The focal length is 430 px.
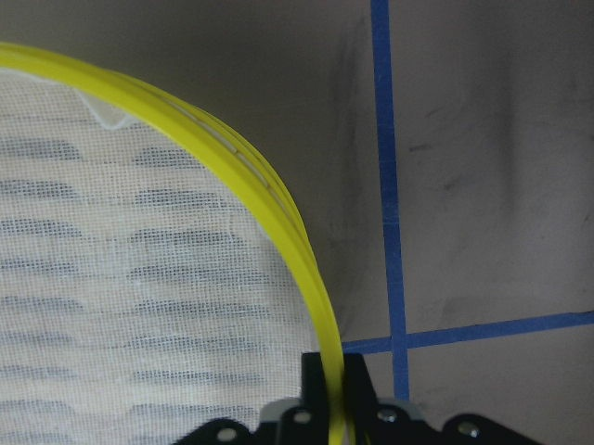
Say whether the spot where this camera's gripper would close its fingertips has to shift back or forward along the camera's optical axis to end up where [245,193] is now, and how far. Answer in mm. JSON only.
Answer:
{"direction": "back", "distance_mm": 40}

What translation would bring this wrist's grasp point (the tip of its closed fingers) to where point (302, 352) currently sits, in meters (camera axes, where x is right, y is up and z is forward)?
(-0.011, 0.008, 0.008)

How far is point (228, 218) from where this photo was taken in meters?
0.160

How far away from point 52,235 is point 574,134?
27.9 centimetres

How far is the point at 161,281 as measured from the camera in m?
0.169

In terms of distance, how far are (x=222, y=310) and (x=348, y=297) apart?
110mm

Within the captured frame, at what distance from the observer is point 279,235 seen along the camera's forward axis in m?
0.127

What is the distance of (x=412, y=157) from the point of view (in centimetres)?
24.9

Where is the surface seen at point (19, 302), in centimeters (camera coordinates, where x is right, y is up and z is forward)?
(-11.0, -3.2, 16.6)

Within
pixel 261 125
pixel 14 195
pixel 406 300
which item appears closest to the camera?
pixel 14 195

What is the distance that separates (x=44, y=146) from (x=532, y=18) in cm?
25.5

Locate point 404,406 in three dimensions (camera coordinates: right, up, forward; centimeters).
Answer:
(2.8, -5.1, 11.8)

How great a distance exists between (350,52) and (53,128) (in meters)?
0.154

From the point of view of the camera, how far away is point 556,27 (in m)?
0.243

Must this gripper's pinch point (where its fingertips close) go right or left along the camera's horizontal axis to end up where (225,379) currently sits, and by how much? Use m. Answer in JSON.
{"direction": "left", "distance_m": 0.042}

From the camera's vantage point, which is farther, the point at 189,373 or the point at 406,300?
the point at 406,300

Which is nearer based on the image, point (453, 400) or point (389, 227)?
point (389, 227)

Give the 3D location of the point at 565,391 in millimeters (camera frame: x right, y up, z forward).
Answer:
(176, -116, 286)

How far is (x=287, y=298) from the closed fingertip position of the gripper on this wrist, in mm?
35

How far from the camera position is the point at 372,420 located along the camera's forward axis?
0.111m

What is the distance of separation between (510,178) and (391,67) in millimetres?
98

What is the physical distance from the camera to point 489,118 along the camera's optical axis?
249 millimetres

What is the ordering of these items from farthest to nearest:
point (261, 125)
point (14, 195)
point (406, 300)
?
point (406, 300), point (261, 125), point (14, 195)

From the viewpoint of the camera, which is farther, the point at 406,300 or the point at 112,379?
the point at 406,300

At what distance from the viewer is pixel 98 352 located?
173 millimetres

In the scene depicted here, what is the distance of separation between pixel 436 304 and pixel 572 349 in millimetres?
100

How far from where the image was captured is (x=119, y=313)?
0.560 feet
